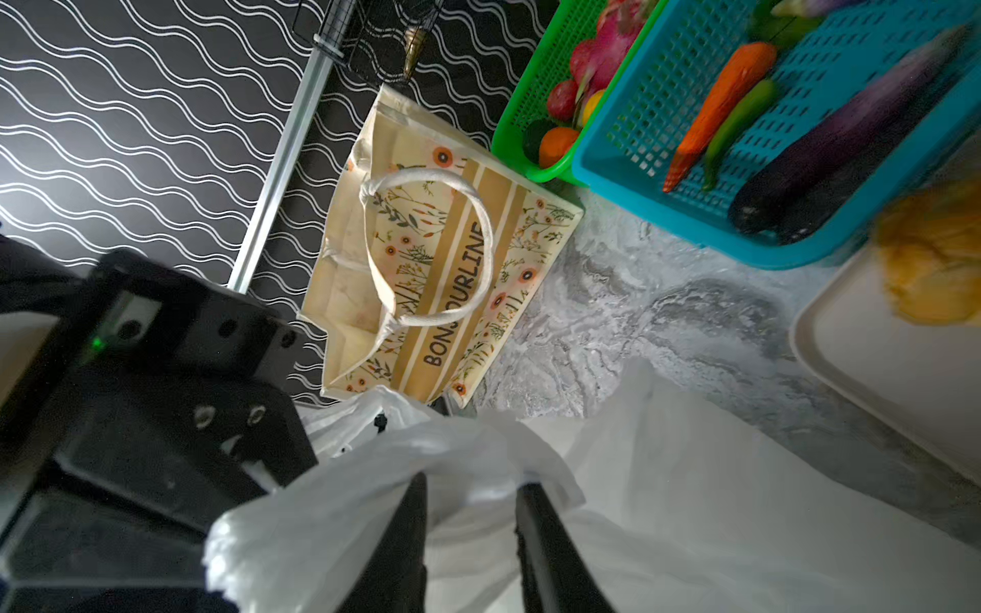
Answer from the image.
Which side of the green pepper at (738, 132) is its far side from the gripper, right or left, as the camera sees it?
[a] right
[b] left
a
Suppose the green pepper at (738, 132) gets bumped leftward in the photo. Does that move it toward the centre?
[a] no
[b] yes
b
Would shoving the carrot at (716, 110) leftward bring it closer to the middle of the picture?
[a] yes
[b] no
a
